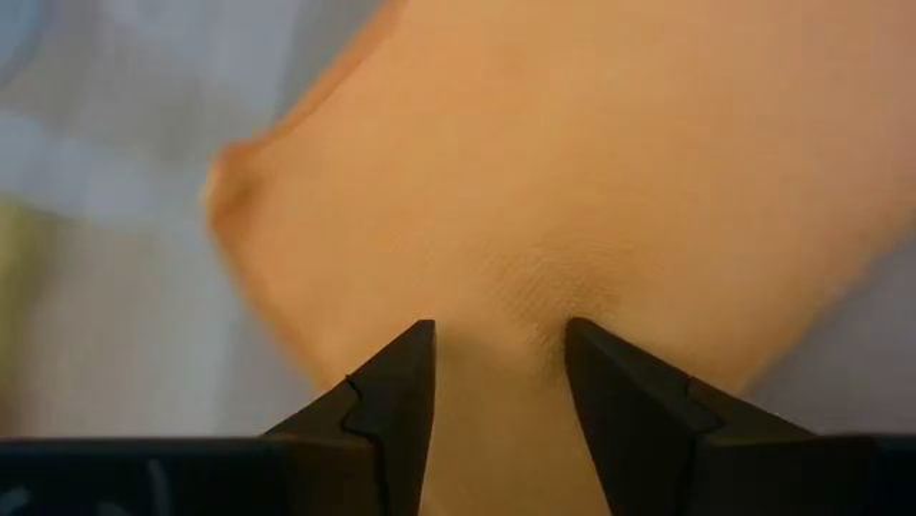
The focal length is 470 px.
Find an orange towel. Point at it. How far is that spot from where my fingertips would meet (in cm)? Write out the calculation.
Where the fingertips would meet: at (504, 343), depth ≈ 11.0 cm
Orange towel: at (601, 171), depth ≈ 11.5 cm
Ahead = object depth − fingertip depth = 11.5 − 11.0 = 0.5 cm
Right of the fingertips ≈ 2.5 cm
Down from the fingertips ≈ -4.2 cm
Total distance = √(ahead² + right² + down²) = √(0.5² + 2.5² + (-4.2)²) = 4.9 cm
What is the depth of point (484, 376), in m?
0.114
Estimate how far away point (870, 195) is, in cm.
9.5
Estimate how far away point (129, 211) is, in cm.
18.8
